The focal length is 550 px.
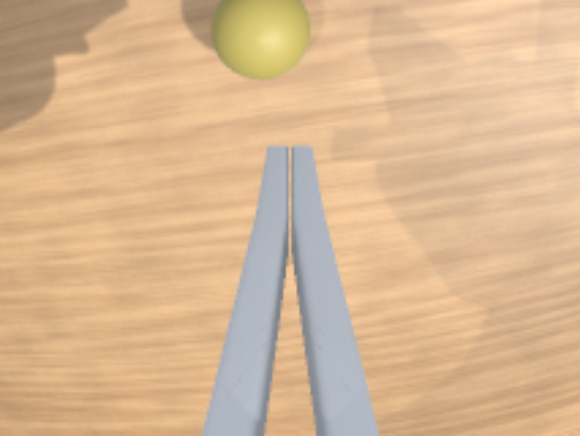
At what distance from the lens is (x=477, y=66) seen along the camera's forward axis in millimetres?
250

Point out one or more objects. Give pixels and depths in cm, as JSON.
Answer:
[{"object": "ball", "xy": [260, 28], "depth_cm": 20.0}]

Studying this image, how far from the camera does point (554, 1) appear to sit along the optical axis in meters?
0.233

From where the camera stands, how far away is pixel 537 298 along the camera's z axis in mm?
324

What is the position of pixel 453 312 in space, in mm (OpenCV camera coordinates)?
(101, 60, 327)

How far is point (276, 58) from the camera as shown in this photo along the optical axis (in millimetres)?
209

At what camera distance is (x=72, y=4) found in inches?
9.17

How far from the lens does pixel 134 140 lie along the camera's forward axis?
0.269 m

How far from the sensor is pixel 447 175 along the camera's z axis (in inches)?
11.01

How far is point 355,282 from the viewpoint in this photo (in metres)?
0.313
